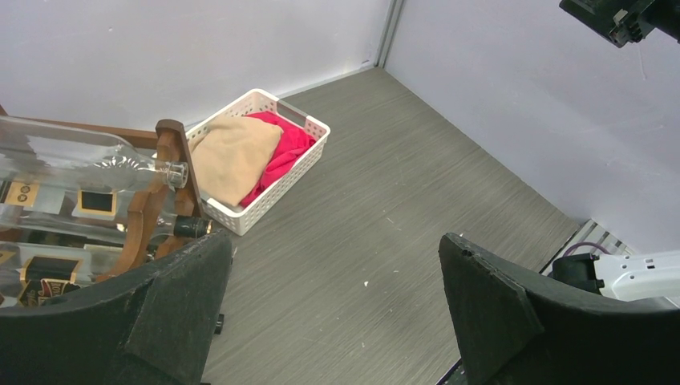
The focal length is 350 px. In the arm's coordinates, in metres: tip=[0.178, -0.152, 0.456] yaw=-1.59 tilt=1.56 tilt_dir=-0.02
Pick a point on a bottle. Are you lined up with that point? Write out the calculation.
Bottle: pixel (55, 156)
Going straight down, the gripper lands: below the picture
Gap right in the picture ≈ -0.276 m
Gap up in the picture ≈ 0.181 m
Picture right, in the arm's axes = (cos(yaw), sin(yaw)) = (cos(-1.59), sin(-1.59)) = (-0.019, -1.000)
Picture up, in the arm's axes = (-sin(yaw), cos(yaw)) = (1.000, -0.019)
Move = gap right × picture right + gap up × picture up = -0.276 × (-0.019, -1.000) + 0.181 × (1.000, -0.019) = (0.186, 0.273) m
Target = tip + move = (0.178, -0.152) + (0.186, 0.273) = (0.364, 0.121) m
Length of the move = √(0.186² + 0.273²) = 0.330 m
Lined up (within 0.02 m)? 0.330 ≥ 0.02, so no
